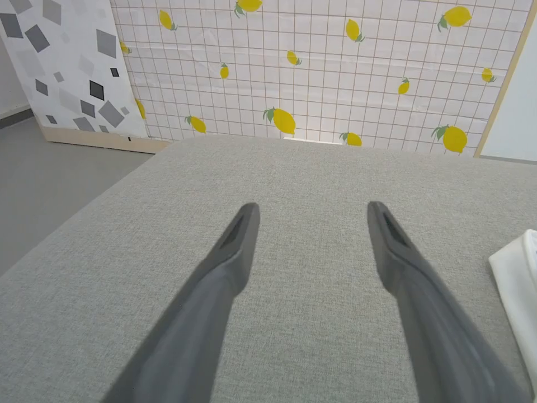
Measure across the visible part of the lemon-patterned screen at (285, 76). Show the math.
Real size ≈ 128.3 cm
Edges: (130, 76), (504, 76)
Apparent size = 504 - 130 = 374 px
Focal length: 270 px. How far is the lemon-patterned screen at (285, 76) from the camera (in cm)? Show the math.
Depth = focal length * real size / apparent size = 270 * 128.3 / 374 = 92.6 cm
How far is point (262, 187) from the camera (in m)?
0.353
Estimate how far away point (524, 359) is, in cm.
18.4
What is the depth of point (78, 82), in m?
1.064
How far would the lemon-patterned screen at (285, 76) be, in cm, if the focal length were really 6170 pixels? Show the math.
Depth = focal length * real size / apparent size = 6170 * 128.3 / 374 = 2116.6 cm
